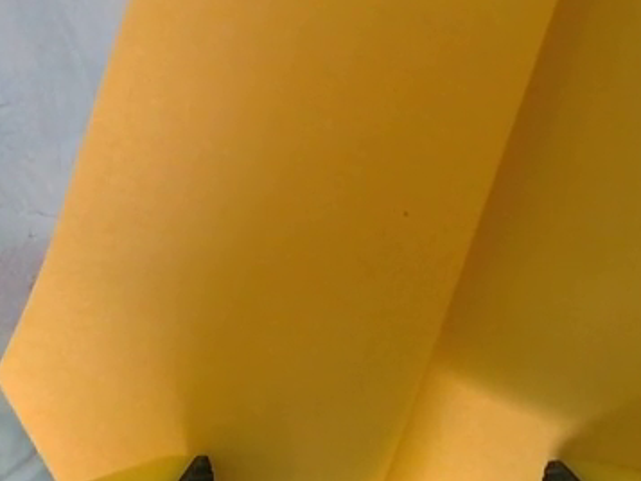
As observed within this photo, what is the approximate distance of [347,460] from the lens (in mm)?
93

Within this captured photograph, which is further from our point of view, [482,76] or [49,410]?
[49,410]

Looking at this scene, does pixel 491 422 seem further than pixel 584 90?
Yes

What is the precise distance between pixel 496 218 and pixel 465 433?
3.1 cm

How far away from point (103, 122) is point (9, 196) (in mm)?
107

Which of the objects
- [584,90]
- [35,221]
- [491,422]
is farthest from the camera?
[35,221]

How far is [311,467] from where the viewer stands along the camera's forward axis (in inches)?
3.71

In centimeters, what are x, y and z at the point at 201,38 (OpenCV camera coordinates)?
(-1.3, -2.3, 8.1)

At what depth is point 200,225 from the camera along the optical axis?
0.087 metres

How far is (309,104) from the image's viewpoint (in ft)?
0.259

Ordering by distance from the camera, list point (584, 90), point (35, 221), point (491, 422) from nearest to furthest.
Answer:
point (584, 90) < point (491, 422) < point (35, 221)

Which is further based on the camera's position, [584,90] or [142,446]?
[142,446]

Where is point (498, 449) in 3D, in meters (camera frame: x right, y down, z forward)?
(0.023, 0.027, 0.090)

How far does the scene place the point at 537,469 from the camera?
0.087 meters

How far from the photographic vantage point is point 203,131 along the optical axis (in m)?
0.084

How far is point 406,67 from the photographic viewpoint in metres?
0.075

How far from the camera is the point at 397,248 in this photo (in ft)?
0.269

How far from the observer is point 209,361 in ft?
0.299

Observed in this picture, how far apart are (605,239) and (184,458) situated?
0.186ft

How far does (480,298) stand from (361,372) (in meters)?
0.017

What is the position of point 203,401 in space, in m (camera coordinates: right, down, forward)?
(-0.015, 0.021, 0.093)

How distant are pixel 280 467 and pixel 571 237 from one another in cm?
4.9
